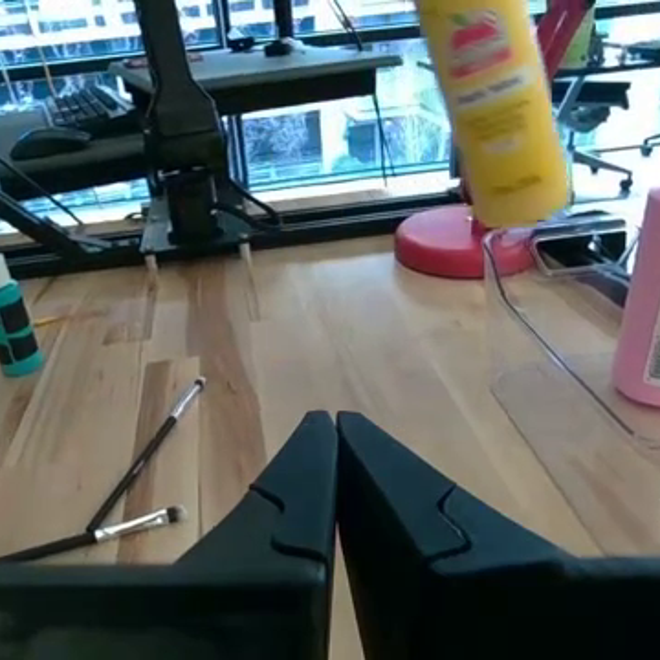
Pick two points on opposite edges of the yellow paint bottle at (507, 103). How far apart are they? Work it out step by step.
Physical span ≈ 4.6 cm
Edge pixels: (452, 119), (549, 91)
Span in the image = √((549 - 452)² + (119 - 91)²) = 101 px
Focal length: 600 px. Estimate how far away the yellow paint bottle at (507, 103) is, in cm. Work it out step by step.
Depth = focal length · physical span / span in the image = 600 · 4.6 / 101 = 27.3 cm
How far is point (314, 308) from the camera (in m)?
0.554
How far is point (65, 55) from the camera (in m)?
3.209
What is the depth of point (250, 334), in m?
0.522
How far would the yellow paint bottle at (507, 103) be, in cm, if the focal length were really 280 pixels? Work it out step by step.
Depth = focal length · physical span / span in the image = 280 · 4.6 / 101 = 12.8 cm
